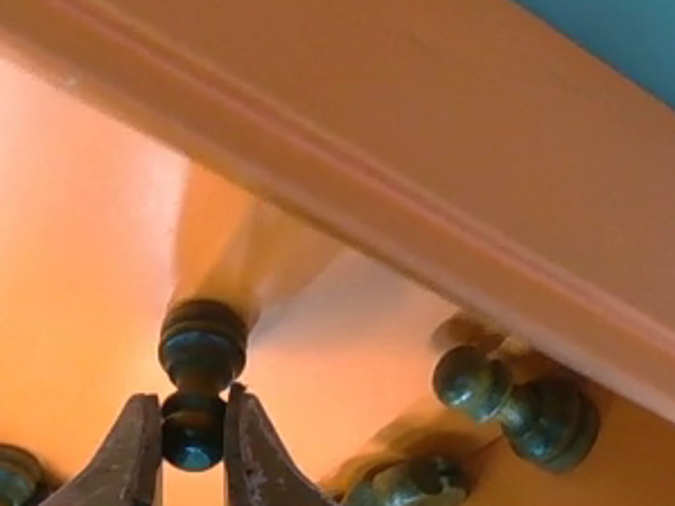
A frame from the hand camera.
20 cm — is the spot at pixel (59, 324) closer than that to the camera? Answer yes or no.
yes
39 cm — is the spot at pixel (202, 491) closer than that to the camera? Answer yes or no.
yes
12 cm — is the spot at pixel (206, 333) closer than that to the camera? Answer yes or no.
no
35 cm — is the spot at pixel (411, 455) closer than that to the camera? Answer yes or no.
yes
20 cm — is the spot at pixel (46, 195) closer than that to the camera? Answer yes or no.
yes
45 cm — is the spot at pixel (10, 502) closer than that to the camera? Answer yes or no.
yes
